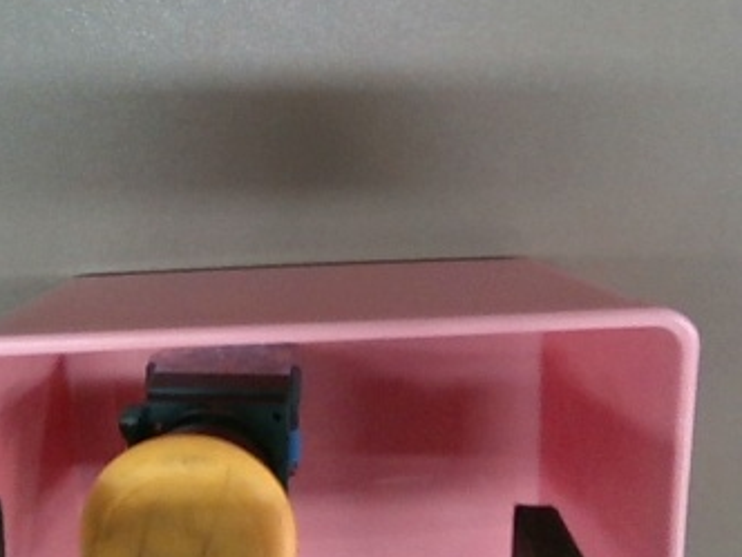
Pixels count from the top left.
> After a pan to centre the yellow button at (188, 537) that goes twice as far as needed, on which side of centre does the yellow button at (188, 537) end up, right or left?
right
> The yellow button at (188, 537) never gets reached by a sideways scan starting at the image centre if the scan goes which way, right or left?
right
